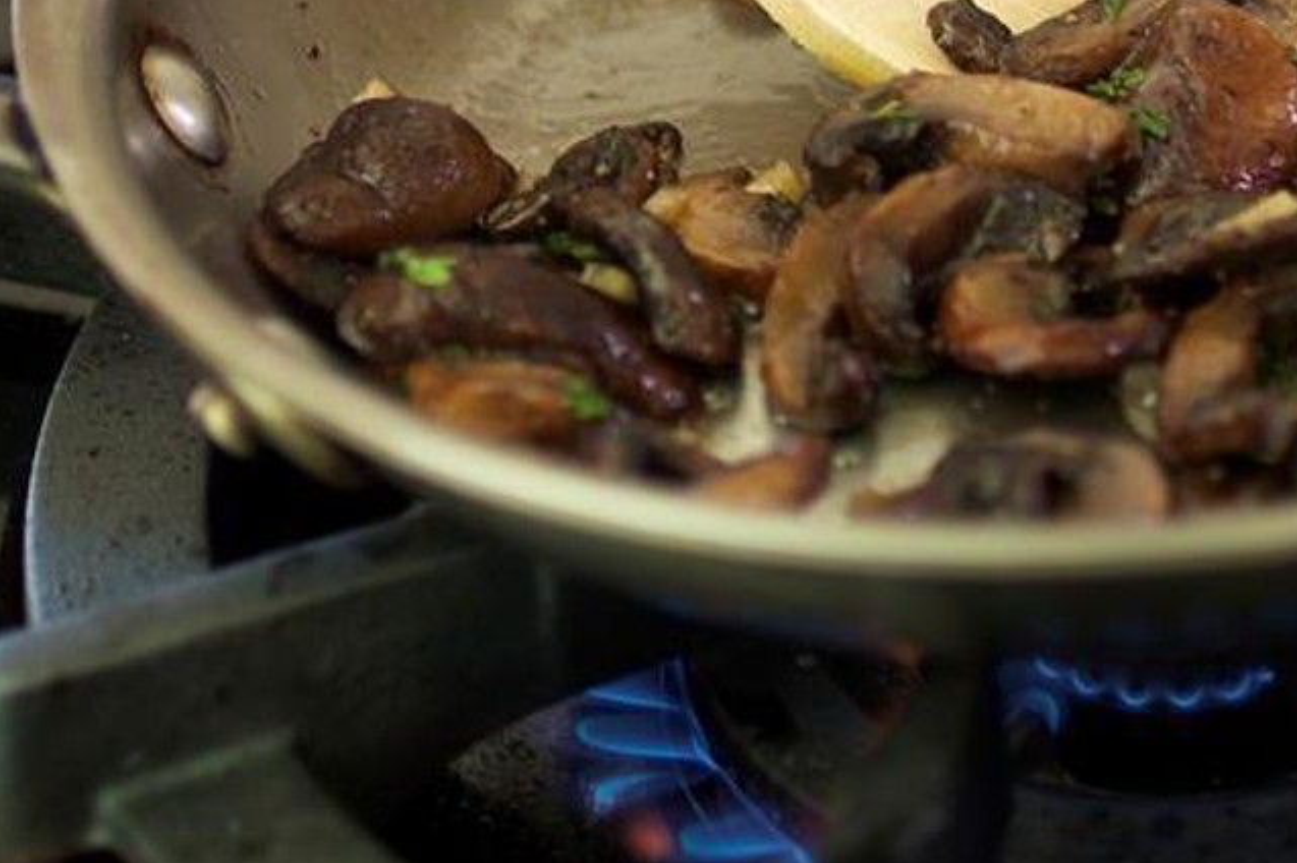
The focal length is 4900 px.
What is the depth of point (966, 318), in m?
0.563
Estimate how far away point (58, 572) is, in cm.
55.0
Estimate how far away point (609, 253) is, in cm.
58.2
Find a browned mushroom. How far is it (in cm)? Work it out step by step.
Position in the image: (508, 320)
Opposite edges: (355, 283), (699, 385)
Apparent size = √((699 − 355)² + (385 − 283)²) = 359 px
Real size ≈ 4.1 cm
Distance = focal length × real size / apparent size = 4900 × 4.1 / 359 = 56.0 cm
